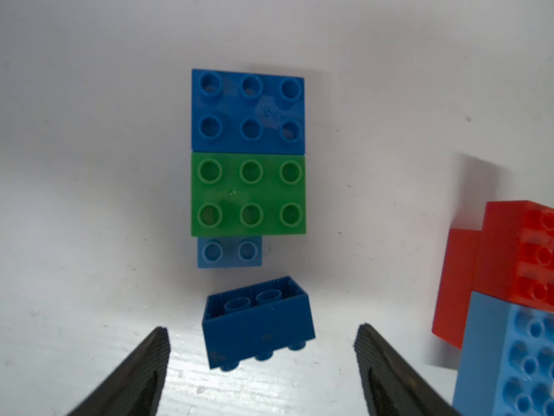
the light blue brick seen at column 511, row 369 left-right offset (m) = right 0.118
